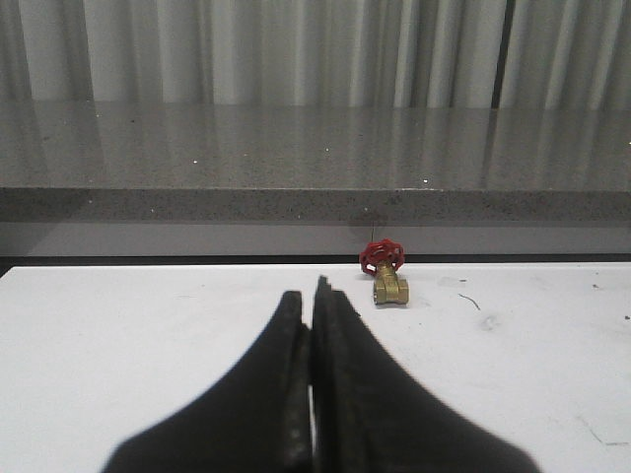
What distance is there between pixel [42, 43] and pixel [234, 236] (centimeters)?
80
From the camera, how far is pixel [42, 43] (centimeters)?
105
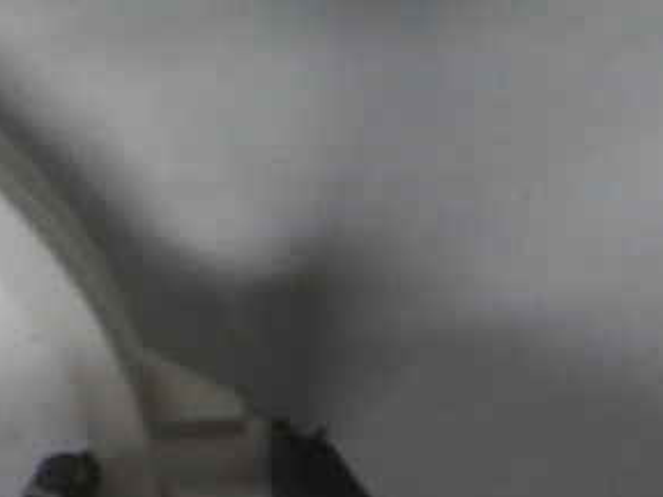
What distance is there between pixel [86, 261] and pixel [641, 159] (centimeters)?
6
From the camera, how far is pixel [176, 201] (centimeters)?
13
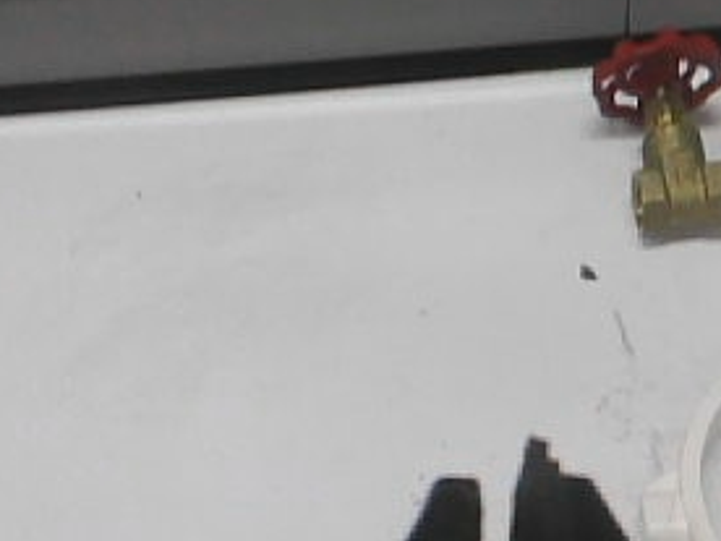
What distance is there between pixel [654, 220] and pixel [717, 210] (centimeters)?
2
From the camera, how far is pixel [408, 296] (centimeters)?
45
